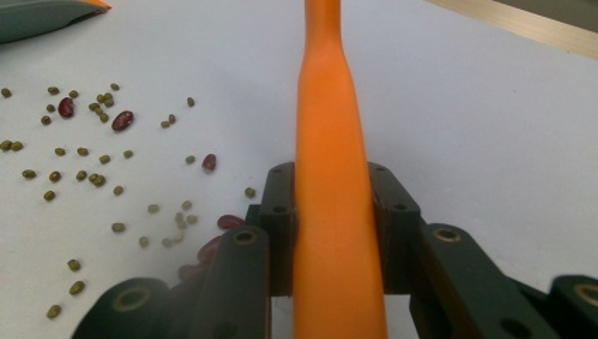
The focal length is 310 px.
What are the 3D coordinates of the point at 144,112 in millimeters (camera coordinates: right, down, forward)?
(-97, -36, 193)

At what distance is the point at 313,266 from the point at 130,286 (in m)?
0.038

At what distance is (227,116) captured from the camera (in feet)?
0.638

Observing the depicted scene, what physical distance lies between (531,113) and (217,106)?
21.5cm

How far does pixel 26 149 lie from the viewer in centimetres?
17.2

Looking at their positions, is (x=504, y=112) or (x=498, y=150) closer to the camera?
(x=498, y=150)

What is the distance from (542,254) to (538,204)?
3.1 cm

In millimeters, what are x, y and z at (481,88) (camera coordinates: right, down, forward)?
(136, -60, 226)

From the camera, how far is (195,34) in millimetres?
244

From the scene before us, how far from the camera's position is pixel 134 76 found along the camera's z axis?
8.32 inches

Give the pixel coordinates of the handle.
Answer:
(332, 141)

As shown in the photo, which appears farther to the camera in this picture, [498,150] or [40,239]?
[498,150]

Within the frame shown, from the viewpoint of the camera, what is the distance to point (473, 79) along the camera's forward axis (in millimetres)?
231

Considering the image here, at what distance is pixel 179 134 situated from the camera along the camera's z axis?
0.603 feet

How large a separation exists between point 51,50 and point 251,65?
0.482 feet

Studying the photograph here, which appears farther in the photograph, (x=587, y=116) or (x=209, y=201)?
(x=587, y=116)

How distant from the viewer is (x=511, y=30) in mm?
309

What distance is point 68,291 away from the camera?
0.131 metres
